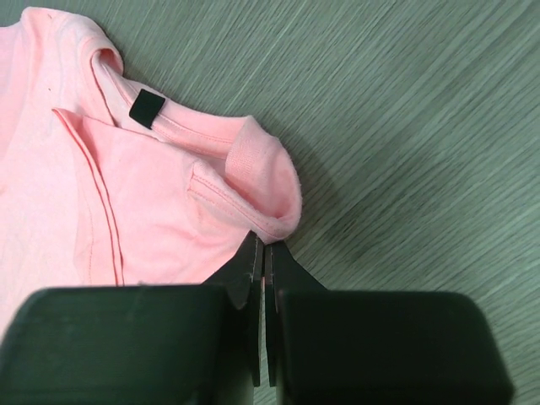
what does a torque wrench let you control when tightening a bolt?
the tightening torque
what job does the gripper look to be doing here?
handling or folding a garment
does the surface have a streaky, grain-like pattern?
yes
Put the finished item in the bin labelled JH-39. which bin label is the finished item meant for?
JH-39
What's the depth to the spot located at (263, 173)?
151 mm
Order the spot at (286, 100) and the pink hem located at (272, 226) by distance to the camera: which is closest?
the pink hem located at (272, 226)
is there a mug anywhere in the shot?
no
